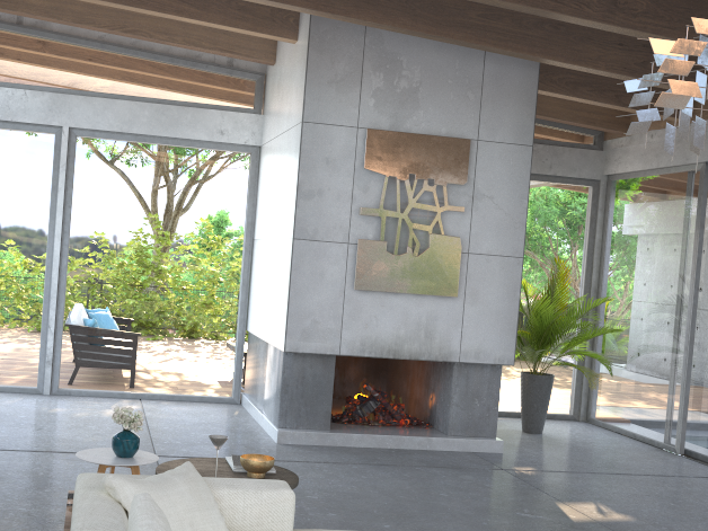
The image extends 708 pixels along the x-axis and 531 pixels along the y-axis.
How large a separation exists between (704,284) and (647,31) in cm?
330

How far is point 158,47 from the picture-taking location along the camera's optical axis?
33.1 ft

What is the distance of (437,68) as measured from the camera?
8.56 m

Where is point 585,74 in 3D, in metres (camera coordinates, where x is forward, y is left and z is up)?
(9.41, -2.12, 1.75)

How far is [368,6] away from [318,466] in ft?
11.6

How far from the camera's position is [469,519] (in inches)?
248

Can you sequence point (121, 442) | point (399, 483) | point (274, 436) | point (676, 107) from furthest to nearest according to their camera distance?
1. point (274, 436)
2. point (399, 483)
3. point (121, 442)
4. point (676, 107)

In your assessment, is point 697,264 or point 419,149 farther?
point 697,264

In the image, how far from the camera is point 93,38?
390 inches

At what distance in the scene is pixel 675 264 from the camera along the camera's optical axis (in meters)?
9.85

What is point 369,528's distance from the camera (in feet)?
19.2

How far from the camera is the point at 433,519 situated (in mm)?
6219

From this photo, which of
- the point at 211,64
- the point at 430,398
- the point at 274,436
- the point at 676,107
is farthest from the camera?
the point at 211,64

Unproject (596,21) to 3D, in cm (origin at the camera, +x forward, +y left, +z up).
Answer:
(696, -164, 165)

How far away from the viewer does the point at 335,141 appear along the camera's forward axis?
27.4ft

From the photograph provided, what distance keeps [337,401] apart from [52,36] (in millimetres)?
4655

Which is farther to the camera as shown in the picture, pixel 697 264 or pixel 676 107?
pixel 697 264

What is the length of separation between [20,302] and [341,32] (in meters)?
4.20

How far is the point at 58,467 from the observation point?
6.68 meters

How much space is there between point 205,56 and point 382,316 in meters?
3.55

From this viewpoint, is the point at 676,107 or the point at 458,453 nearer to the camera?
the point at 676,107

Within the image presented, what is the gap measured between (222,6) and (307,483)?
4159 mm

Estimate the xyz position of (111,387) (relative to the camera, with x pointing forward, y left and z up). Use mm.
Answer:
(10016, 2472, -1239)
